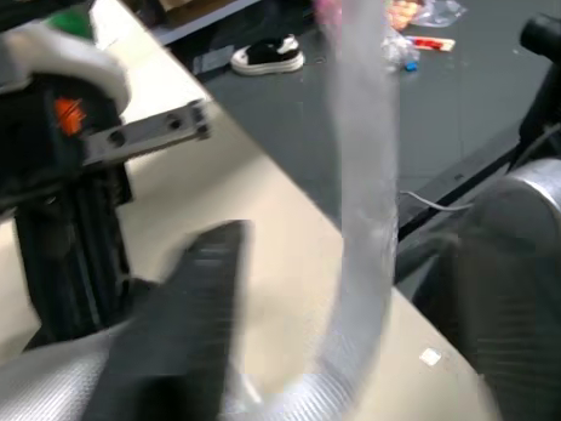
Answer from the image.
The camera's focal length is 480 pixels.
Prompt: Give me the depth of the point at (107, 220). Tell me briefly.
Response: The point at (107, 220) is at a depth of 18.4 centimetres.

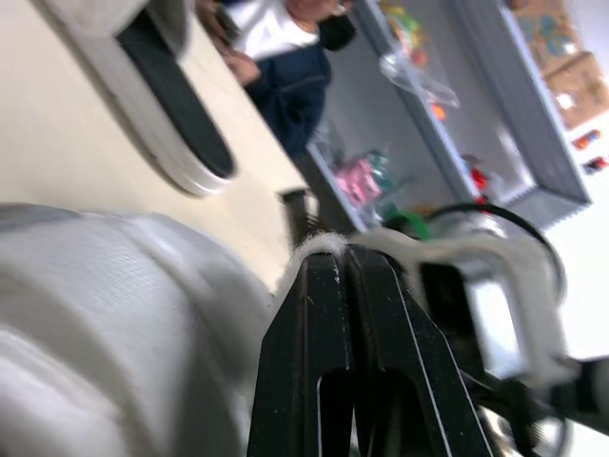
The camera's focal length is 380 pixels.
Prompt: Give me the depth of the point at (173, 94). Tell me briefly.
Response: The point at (173, 94) is at a depth of 26.9 centimetres.

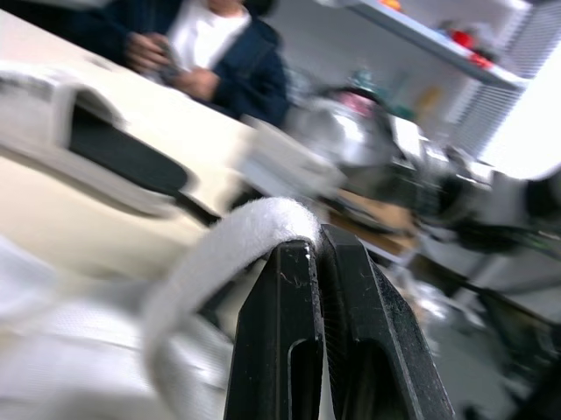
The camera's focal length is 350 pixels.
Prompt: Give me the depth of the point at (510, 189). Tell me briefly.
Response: The point at (510, 189) is at a depth of 30.6 centimetres.

